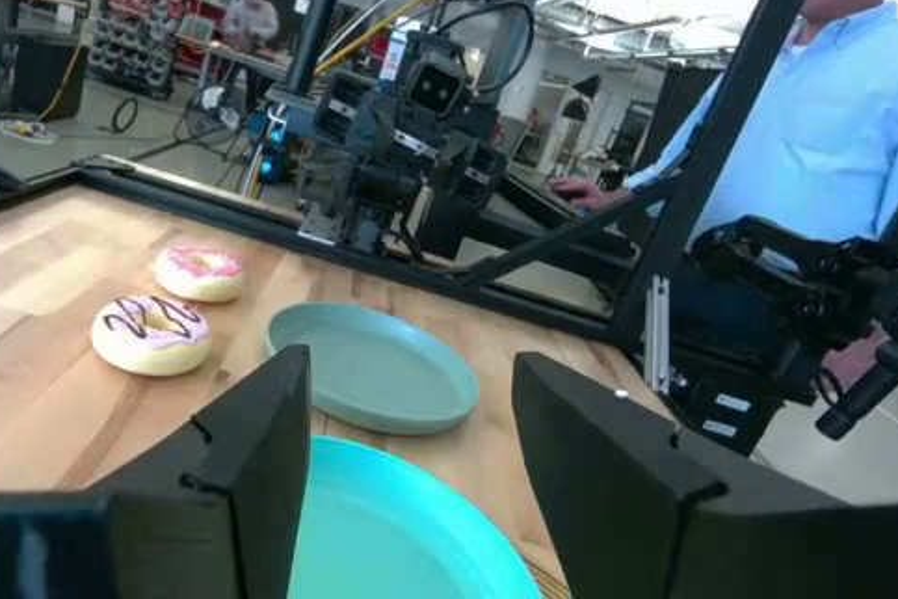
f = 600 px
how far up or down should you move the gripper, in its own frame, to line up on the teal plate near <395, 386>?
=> down by 0.202 metres
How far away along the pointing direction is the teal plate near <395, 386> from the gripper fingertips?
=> 0.338 metres
